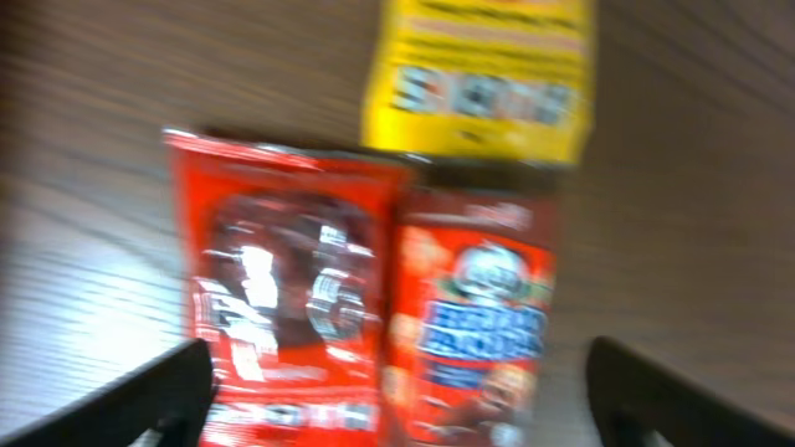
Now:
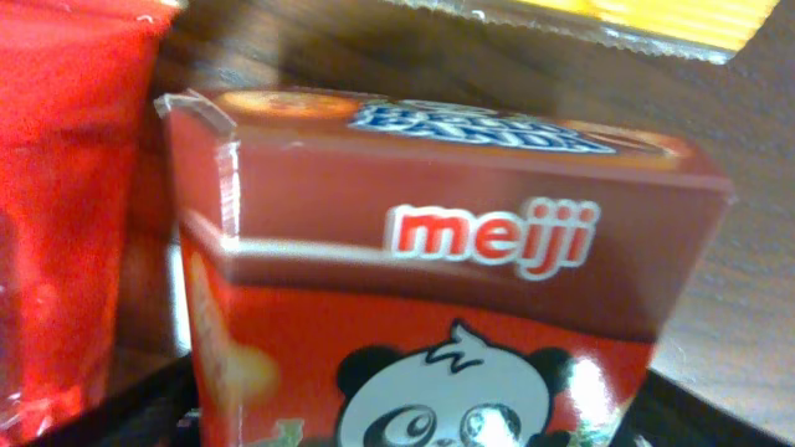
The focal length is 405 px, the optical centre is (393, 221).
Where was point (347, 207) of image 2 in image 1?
[457, 215]
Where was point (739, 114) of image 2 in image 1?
[585, 184]
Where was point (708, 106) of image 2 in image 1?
[571, 182]
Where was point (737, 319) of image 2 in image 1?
[622, 275]
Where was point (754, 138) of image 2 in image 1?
[595, 192]
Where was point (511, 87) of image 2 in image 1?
[495, 183]
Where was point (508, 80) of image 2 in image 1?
[494, 181]
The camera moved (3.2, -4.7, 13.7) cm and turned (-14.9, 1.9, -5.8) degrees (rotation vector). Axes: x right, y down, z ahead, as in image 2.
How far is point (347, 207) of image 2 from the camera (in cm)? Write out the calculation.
Match in image 1: (457, 215)
Lens distortion: small
With the camera's turn undone = (457, 215) rotated by (14.9, -1.9, 5.8) degrees = (451, 113)
Parallax in x = 451 - 347 = 104 px
Pixels from centre = 451 - 393 = 58 px
Depth = (focal length * move right - pixels from centre * move ahead) / parallax = (405 * 3.2 - 58 * 13.7) / 104 = (1296 - 794.6) / 104 = 501.4 / 104 = 4.8 cm
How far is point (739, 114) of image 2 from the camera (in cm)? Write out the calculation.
Match in image 1: (585, 184)
Lens distortion: small
With the camera's turn undone = (585, 184) rotated by (14.9, -1.9, 5.8) degrees = (587, 95)
Parallax in x = 587 - 739 = -152 px
Pixels from centre = 587 - 393 = 194 px
Depth = (focal length * move right - pixels from centre * move ahead) / parallax = (405 * 3.2 - 194 * 13.7) / (-152) = (1296 - 2657.8) / (-152) = -1361.8 / (-152) = 9.0 cm
